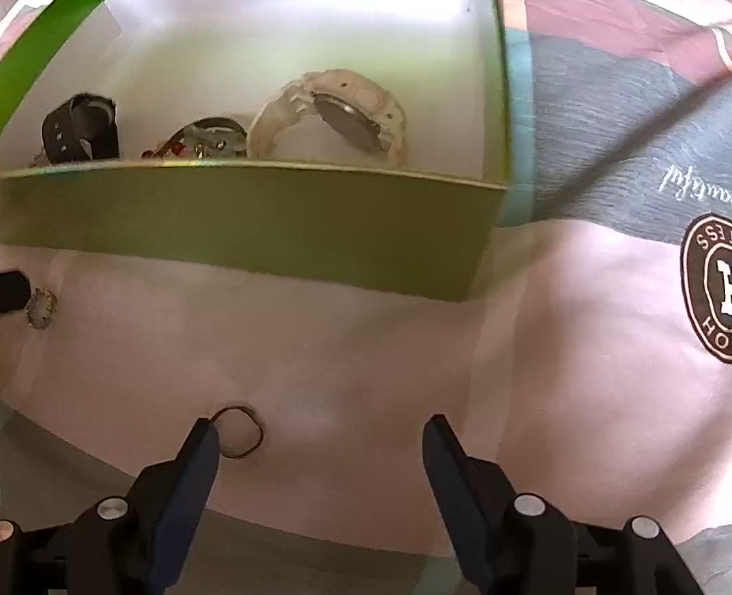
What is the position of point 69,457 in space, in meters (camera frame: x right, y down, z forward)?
(-0.128, 0.069, 0.140)

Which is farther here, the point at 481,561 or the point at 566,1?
the point at 566,1

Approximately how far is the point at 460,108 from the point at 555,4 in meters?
0.16

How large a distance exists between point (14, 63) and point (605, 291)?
1.139 feet

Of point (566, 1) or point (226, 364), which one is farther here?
point (566, 1)

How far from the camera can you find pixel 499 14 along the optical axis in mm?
113

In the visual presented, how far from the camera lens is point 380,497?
13.2 centimetres

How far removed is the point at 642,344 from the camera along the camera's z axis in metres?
0.14

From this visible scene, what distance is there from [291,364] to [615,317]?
13.0 centimetres

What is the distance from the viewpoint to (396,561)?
12.3 cm

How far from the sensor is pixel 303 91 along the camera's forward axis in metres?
0.16

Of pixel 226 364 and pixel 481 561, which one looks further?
pixel 226 364

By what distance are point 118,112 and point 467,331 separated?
0.24 metres

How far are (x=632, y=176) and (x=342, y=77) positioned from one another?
5.47 inches

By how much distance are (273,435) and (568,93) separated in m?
0.22

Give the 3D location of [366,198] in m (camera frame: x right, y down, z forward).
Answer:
(0.000, -0.024, 0.100)

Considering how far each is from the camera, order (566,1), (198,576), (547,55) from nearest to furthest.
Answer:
(198,576), (547,55), (566,1)

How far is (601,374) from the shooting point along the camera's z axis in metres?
0.14

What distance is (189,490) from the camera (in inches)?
3.24

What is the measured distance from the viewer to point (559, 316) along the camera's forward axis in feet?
0.49

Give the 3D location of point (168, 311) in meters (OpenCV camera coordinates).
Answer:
(-0.082, 0.005, 0.161)

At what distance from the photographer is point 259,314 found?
0.518 ft

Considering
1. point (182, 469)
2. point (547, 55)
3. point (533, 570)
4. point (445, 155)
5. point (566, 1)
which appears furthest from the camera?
point (566, 1)
